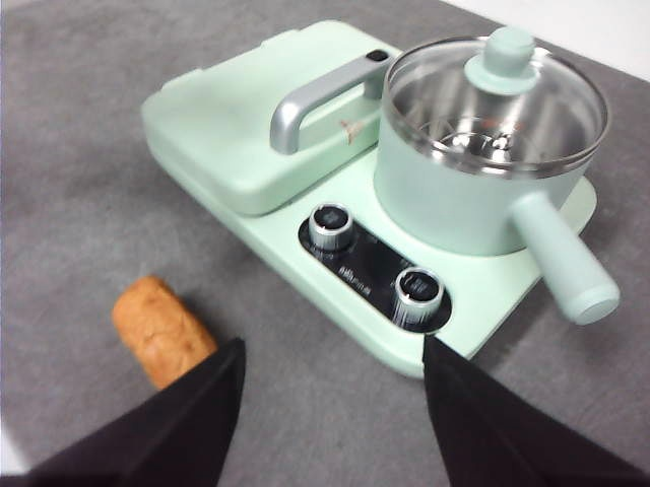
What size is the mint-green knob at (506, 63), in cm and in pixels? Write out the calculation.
Actual size ≈ 4.2 cm
Opposite edges: (485, 45), (532, 86)
Size in the image = sqrt((532 - 485)^2 + (86 - 45)^2) = 62 px
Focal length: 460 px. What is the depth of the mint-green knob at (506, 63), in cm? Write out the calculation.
Distance from the camera = focal length * actual size / size in the image = 460 * 4.2 / 62 = 31.2 cm
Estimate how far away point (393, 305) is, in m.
0.32
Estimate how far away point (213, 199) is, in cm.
38.2
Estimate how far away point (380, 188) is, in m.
0.38
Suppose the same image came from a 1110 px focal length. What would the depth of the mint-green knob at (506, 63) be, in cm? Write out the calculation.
Distance from the camera = focal length * actual size / size in the image = 1110 * 4.2 / 62 = 75.2 cm
